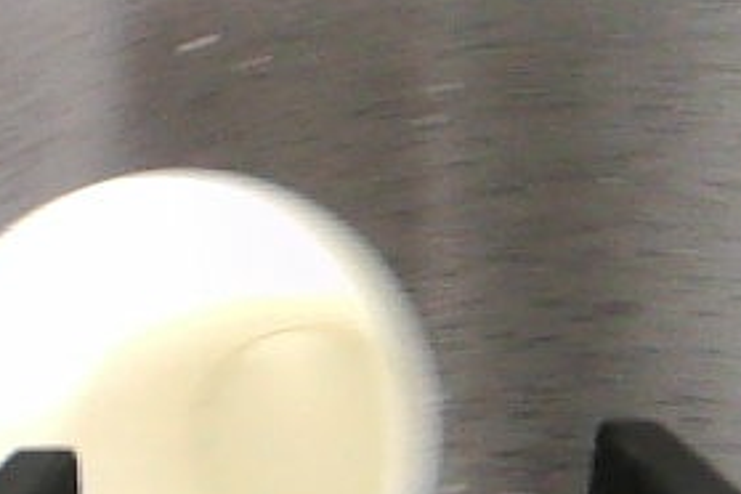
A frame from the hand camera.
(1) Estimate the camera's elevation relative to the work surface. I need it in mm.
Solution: 344
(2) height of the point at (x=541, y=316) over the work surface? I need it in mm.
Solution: 0
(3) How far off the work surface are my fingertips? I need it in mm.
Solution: 222
